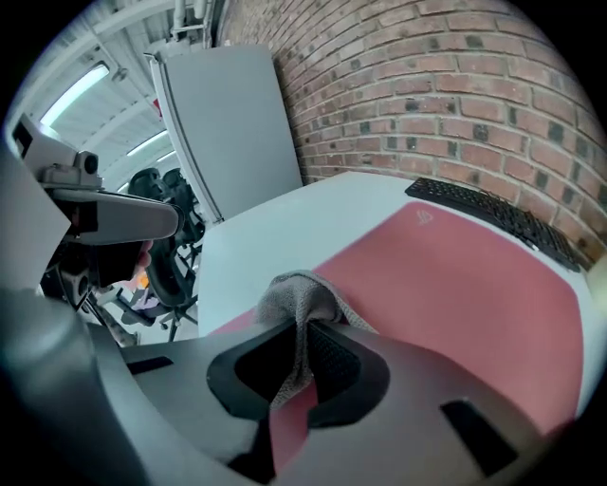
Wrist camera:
Along the camera's viewing axis, the cloth at pixel (296, 297) is eleven centimetres out.
From the lens, the spot at pixel (390, 256) is about seventeen centimetres away.
The 3D distance between the spot at pixel (394, 131) and the cloth at pixel (296, 297) comes to fifty-four centimetres.
The spot at pixel (303, 146) appears at a camera distance of seventy-two centimetres.
Measured in 3D, the distance from the spot at pixel (318, 208) to the spot at pixel (227, 194) is fifty-one centimetres.
